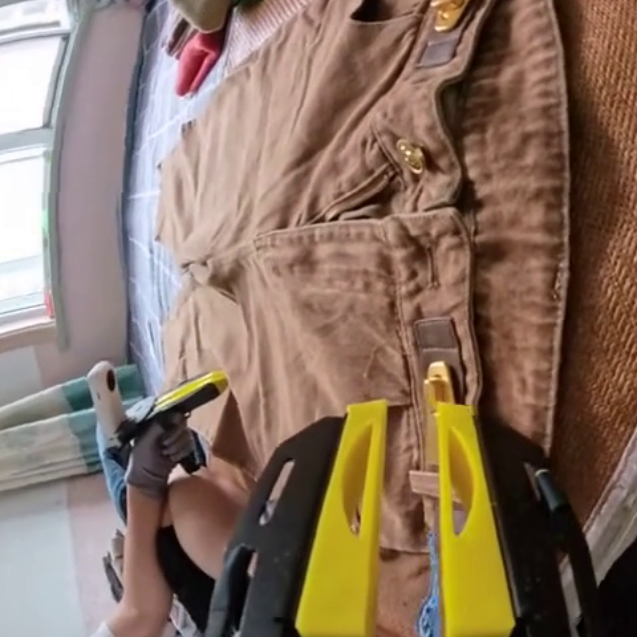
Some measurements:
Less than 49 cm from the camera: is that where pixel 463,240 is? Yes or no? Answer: yes
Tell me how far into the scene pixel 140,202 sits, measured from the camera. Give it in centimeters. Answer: 187
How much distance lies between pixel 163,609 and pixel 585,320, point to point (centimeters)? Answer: 98
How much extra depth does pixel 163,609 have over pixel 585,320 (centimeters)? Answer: 49
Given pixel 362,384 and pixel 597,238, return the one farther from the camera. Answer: pixel 362,384
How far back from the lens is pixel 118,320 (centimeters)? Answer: 254
